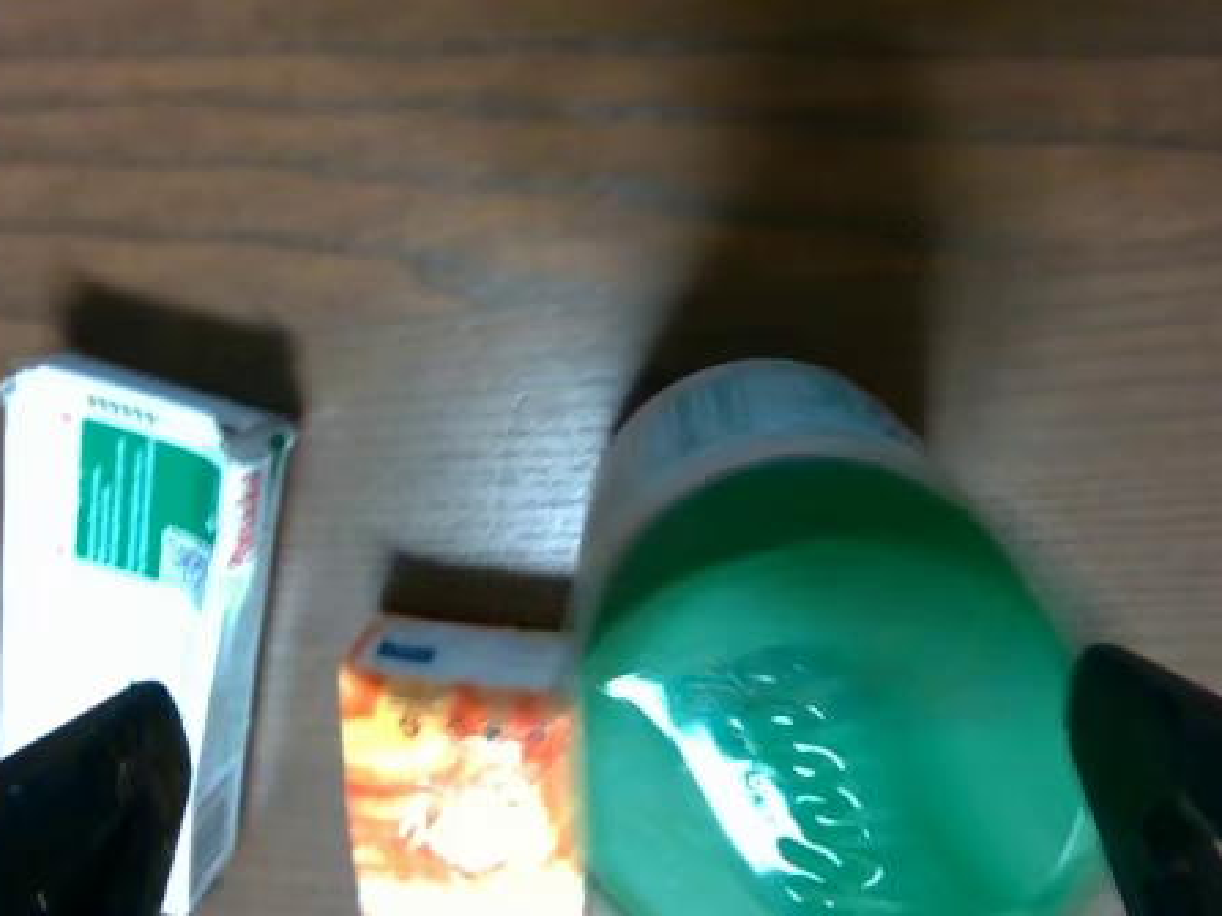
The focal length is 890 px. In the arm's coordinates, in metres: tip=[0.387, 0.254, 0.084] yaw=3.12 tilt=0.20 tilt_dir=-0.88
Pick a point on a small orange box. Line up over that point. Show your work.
Small orange box: at (449, 698)
Where the gripper would land: (618, 697)
Offset right in the picture ~ -0.042 m
Offset up in the picture ~ -0.044 m
Picture right, in the arm's axes = (cos(yaw), sin(yaw)) = (cos(3.12), sin(3.12)) = (-1.000, 0.022)
Picture up, in the arm's axes = (-sin(yaw), cos(yaw)) = (-0.022, -1.000)
Move = offset right * picture right + offset up * picture up = -0.042 * (-1.000, 0.022) + (-0.044) * (-0.022, -1.000) = (0.043, 0.043) m
New position = tip + move = (0.387, 0.254) + (0.043, 0.043) = (0.430, 0.297) m
Length of the move = sqrt(0.043**2 + 0.043**2) = 0.061 m
Lined up to begin with (within 0.02 m)? 0.061 >= 0.02, so no
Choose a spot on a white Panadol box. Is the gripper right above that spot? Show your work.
White Panadol box: at (140, 460)
Where the gripper would land: (618, 697)
Offset right in the picture ~ -0.103 m
Offset up in the picture ~ 0.003 m
Picture right, in the arm's axes = (cos(yaw), sin(yaw)) = (cos(3.12), sin(3.12)) = (-1.000, 0.022)
Picture up, in the arm's axes = (-sin(yaw), cos(yaw)) = (-0.022, -1.000)
Move = offset right * picture right + offset up * picture up = -0.103 * (-1.000, 0.022) + 0.003 * (-0.022, -1.000) = (0.103, -0.005) m
New position = tip + move = (0.387, 0.254) + (0.103, -0.005) = (0.490, 0.249) m
Length of the move = sqrt(0.103**2 + (-0.005)**2) = 0.103 m
Lined up (within 0.02 m)? 0.103 >= 0.02, so no
